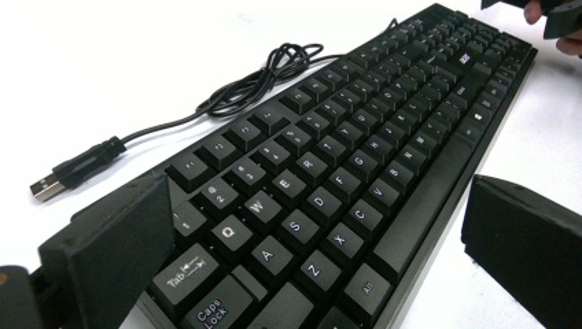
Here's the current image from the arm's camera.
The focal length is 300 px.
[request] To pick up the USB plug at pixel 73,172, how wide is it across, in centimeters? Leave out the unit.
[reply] 1.2
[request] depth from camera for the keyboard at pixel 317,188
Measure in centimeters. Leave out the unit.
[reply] 15.3
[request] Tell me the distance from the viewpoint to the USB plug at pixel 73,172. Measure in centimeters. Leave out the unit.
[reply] 15.0
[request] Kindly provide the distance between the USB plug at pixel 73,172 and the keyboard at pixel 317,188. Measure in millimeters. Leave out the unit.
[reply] 124
